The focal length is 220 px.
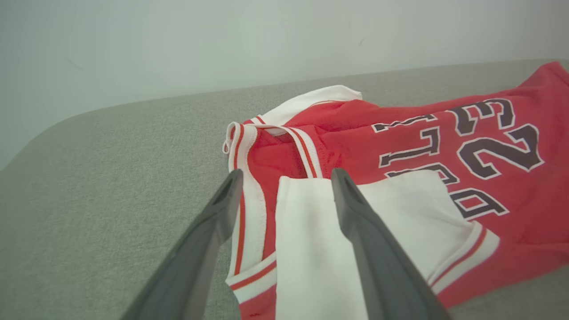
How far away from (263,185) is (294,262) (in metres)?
0.060

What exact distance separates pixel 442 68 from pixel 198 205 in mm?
437

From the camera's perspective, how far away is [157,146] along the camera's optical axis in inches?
9.53

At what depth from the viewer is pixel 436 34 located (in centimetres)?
47.2

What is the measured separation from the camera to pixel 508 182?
179mm

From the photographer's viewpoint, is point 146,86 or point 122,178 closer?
point 122,178

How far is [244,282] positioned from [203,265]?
0.080 metres

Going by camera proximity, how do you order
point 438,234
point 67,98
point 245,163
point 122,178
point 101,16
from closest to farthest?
point 438,234 < point 245,163 < point 122,178 < point 101,16 < point 67,98

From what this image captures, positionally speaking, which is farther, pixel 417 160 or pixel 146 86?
pixel 146 86

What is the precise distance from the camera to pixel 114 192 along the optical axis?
0.663ft

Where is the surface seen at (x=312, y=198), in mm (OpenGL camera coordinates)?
(20, -21, -157)

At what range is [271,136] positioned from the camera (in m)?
0.195

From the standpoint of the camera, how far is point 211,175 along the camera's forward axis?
0.206 meters

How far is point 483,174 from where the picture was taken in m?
0.187

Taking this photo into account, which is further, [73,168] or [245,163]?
[73,168]

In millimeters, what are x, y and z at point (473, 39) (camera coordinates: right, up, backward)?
(457, 315, -492)

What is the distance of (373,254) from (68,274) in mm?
220

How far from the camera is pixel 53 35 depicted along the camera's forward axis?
0.355m

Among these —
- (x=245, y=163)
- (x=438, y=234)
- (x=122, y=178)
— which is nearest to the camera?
(x=438, y=234)

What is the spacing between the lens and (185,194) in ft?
0.637

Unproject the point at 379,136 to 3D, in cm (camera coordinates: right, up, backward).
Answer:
(8.2, 2.9, -18.5)

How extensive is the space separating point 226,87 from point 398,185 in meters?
0.435

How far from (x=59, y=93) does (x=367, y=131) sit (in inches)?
24.07
